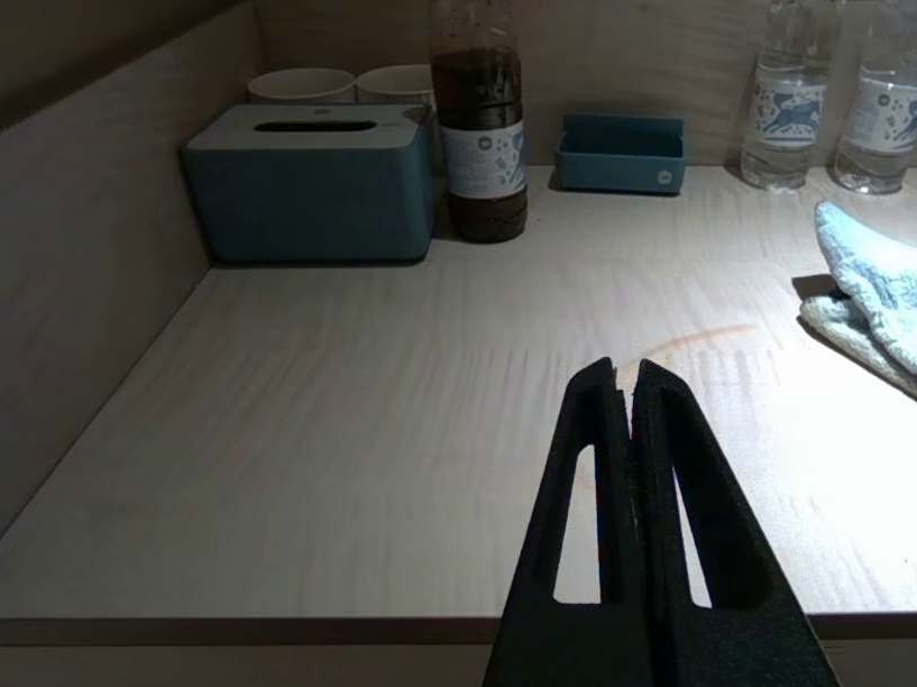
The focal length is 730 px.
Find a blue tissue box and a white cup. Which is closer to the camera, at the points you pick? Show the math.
Blue tissue box: at (620, 149), depth ~ 67.2 cm
White cup: at (305, 85), depth ~ 61.1 cm
Comparison: 61.1 < 67.2
Closer: white cup
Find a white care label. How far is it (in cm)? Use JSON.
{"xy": [885, 119], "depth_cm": 62.6}
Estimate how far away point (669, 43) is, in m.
0.640
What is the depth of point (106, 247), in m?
0.416
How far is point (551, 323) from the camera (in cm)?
48.7
